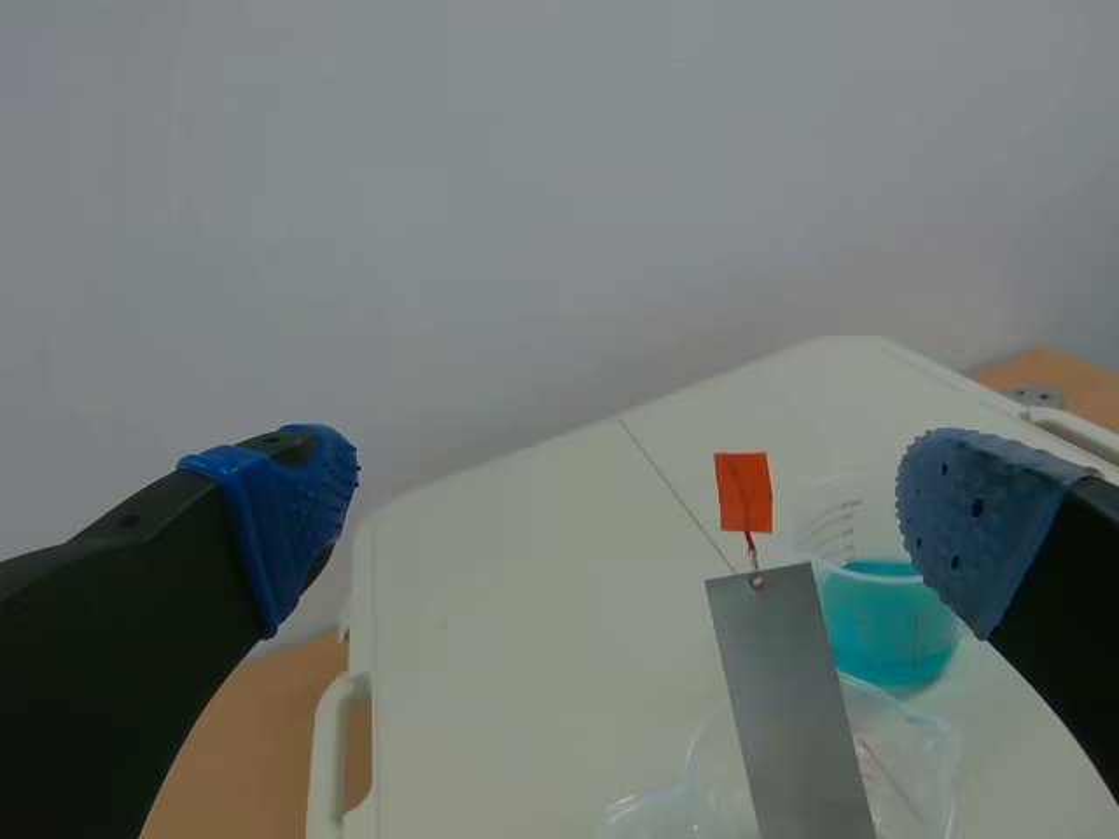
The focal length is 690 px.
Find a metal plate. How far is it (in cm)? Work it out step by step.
Position in the image: (782, 680)
Endpoints: (736, 722), (842, 698)
Size in the image = √((842 − 736)² + (722 − 698)²) = 109 px
True size ≈ 4.2 cm
Depth = focal length × true size / size in the image = 690 × 4.2 / 109 = 26.6 cm
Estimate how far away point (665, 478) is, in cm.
54.7
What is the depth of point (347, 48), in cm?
60.8
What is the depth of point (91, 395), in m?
0.679
